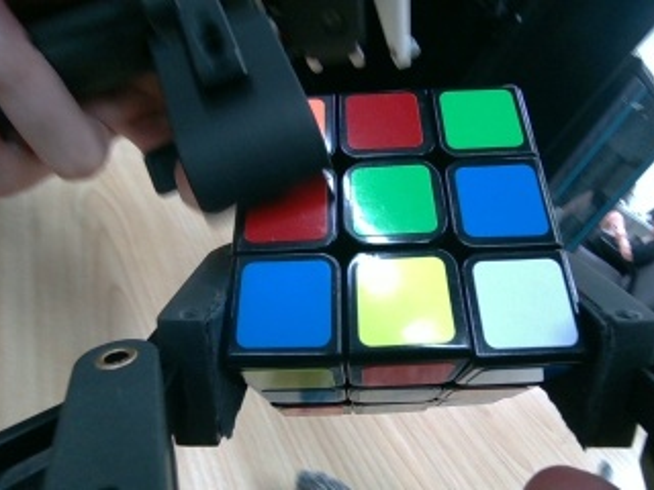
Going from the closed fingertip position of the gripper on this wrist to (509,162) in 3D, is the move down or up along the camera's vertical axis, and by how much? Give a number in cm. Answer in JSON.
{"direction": "up", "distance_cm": 2.5}

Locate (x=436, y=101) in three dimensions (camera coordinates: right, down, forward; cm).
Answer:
(2.3, -3.1, 9.3)

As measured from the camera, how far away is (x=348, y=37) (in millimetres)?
162

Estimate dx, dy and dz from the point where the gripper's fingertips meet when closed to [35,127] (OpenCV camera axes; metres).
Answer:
(-0.100, -0.043, 0.022)

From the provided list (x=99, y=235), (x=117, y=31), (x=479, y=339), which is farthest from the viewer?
(x=99, y=235)

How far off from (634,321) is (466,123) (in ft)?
0.156

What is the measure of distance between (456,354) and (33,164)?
14.9cm

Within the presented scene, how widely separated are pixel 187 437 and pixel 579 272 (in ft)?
0.244

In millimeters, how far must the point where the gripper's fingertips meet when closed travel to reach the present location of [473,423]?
219

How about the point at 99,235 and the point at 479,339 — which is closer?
the point at 479,339

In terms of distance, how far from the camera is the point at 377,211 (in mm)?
82

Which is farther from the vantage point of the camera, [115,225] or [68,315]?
[115,225]

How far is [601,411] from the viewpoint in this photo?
69 mm

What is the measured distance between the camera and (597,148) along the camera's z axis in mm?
1365

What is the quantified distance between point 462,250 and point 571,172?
1.507 meters

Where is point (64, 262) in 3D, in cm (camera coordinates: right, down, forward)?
(-13.1, 0.9, 22.7)

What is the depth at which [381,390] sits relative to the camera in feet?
0.272

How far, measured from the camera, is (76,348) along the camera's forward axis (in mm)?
192

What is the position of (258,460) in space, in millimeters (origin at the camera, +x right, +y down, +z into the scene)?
(-29, 92, 189)

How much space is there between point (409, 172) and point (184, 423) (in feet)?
0.194

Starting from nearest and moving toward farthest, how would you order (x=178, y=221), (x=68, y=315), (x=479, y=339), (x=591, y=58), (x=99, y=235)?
1. (x=479, y=339)
2. (x=68, y=315)
3. (x=99, y=235)
4. (x=178, y=221)
5. (x=591, y=58)

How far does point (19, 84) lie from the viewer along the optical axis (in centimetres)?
12.6

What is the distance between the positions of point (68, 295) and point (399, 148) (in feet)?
0.618

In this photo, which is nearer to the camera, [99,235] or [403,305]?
[403,305]

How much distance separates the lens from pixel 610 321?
6.5 cm

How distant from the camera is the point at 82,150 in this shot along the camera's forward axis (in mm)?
144

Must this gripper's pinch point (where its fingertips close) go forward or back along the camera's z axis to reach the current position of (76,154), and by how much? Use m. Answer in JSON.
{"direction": "forward", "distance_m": 0.032}
